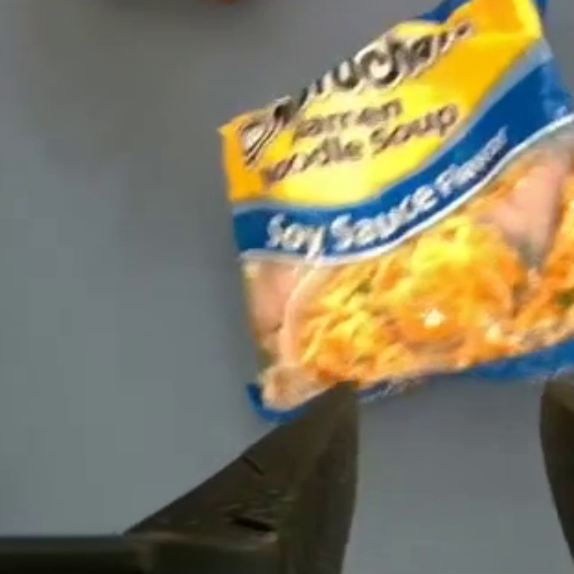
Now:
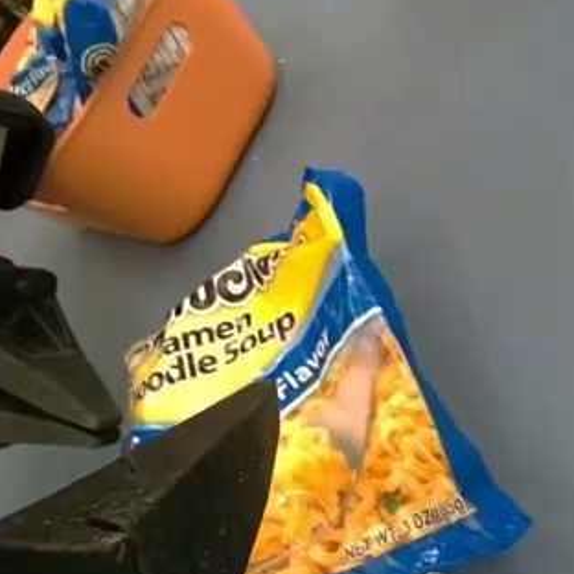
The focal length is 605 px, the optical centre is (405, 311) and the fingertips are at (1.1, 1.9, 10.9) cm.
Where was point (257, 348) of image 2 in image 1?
[412, 139]
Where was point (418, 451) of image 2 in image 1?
out of view
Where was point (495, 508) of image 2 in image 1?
out of view
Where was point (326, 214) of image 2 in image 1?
[521, 3]
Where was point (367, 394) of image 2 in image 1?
[550, 201]
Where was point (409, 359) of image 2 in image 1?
out of view
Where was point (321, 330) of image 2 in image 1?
[495, 129]
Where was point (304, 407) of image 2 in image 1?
[471, 204]
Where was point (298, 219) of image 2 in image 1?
out of view
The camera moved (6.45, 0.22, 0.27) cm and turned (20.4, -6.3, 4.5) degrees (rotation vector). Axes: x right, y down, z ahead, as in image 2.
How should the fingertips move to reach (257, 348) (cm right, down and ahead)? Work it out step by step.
In image 1: (412, 139)
Lens distortion: small
Without the rotation = (412, 139) rotated by (-20.4, 6.3, -4.5) degrees = (473, 356)
Shift in x = 473 - 257 = 216 px
Pixels from centre = 473 - 405 = 68 px
Depth = (focal length * move right - pixels from centre * move ahead) / shift = (605 * 6.45 - 68 * 0.27) / 216 = (3902.25 - 18.36) / 216 = 3883.89 / 216 = 18.0 cm
Right of the camera = (x - centre x) * depth / focal length = (257 - 405) * 18.0 / 605 = -4.4 cm
Down from the camera = (y - centre y) * depth / focal length = (348 - 311) * 18.0 / 605 = 1.1 cm
From the fingertips = (right, down, depth) - fingertips = (-4.4, 1.1, 18.0) - (1.1, 1.9, 10.9) = (-5.5, -0.8, 7.1) cm
Between the fingers? no
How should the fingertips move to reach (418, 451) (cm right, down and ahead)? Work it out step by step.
In image 1: out of view, so can't triangulate
Depth by eye: about 14.2 cm
Right of the camera = (x - centre x) * depth / focal length = (418 - 405) * 14.2 / 605 = 0.3 cm
Down from the camera = (y - centre y) * depth / focal length = (451 - 311) * 14.2 / 605 = 3.3 cm
From the fingertips = (right, down, depth) - fingertips = (0.3, 3.3, 14.2) - (1.1, 1.9, 10.9) = (-0.8, 1.4, 3.3) cm
Between the fingers? no
